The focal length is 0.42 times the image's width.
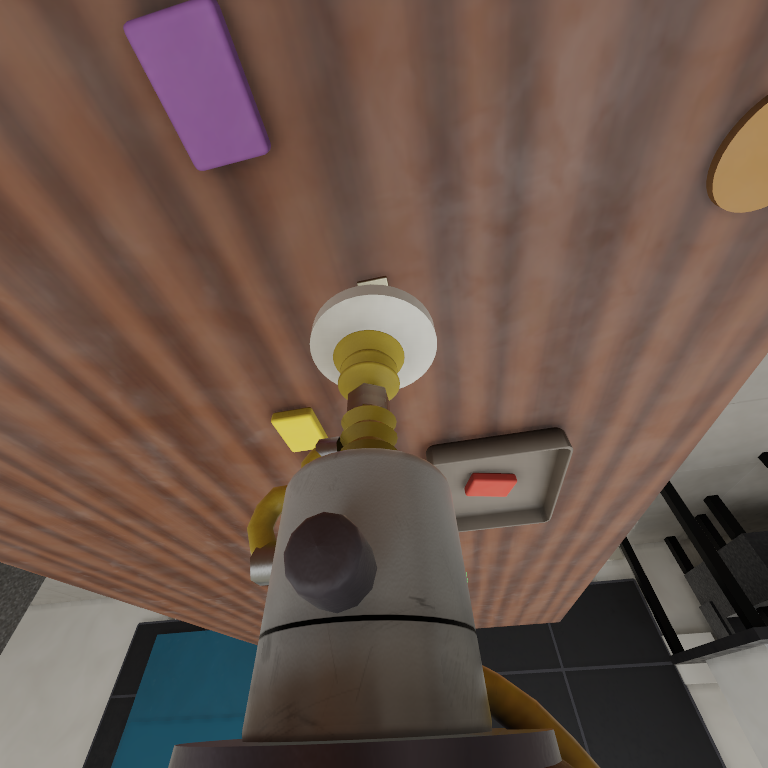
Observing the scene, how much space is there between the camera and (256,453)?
1.191 feet

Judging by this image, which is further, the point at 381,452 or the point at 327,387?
the point at 327,387

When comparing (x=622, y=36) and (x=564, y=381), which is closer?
(x=622, y=36)

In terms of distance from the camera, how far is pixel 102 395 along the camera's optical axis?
0.964ft

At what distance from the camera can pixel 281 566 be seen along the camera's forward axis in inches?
2.46

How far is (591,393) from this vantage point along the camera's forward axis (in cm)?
31.2

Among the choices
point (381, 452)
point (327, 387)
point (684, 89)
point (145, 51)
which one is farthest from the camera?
point (327, 387)

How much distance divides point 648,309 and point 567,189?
0.391 feet

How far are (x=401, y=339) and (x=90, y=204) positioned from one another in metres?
0.20

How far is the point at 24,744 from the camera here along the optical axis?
2.73 metres

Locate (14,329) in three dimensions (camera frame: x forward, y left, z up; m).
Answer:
(0.244, 0.260, 0.038)

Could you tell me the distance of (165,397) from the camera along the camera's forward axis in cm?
29.8

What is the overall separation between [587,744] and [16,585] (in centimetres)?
304.2

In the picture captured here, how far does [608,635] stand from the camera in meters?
2.44

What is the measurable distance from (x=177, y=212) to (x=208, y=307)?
0.202 ft

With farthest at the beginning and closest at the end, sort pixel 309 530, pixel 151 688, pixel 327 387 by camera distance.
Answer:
pixel 151 688 > pixel 327 387 > pixel 309 530

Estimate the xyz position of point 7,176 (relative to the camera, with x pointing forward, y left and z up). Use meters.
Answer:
(0.177, 0.193, 0.106)

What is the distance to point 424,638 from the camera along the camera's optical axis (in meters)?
0.05

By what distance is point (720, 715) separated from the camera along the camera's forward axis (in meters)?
2.10

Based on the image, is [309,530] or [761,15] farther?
[761,15]

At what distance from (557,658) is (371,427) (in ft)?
10.58

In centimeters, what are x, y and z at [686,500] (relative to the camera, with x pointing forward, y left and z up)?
(224.1, -195.4, -75.3)

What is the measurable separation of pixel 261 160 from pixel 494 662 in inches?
126.36
